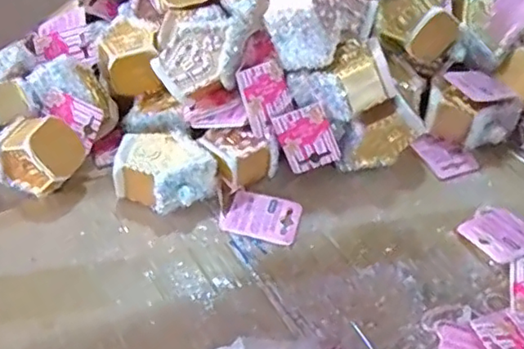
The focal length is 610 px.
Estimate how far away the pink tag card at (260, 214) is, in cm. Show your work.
Edges: (220, 213), (296, 233)
Actual size ≈ 6.8 cm
Apparent size = √((296 - 220)² + (233 - 213)²) = 79 px
Distance = focal length · actual size / apparent size = 610 · 6.8 / 79 = 52.5 cm
